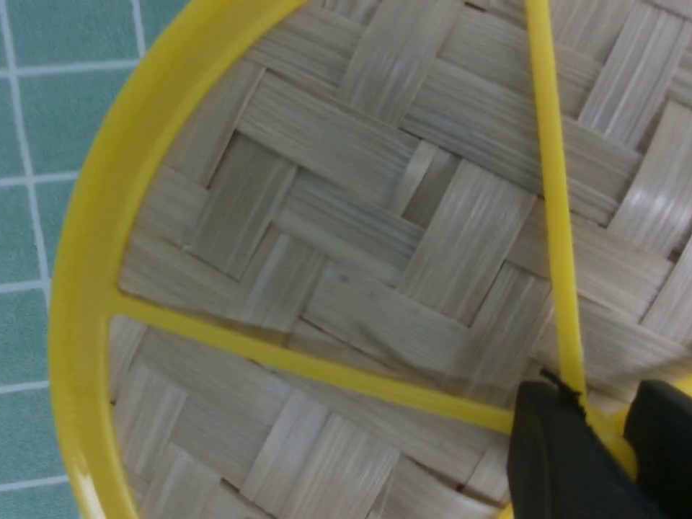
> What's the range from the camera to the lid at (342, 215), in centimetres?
13.0 cm.
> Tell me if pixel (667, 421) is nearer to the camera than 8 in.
Yes.
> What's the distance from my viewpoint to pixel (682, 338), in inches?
4.8 in.
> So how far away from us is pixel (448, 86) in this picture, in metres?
0.128 m.
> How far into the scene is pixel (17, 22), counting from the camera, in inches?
9.7 in.
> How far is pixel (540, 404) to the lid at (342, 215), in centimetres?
5.1 cm.
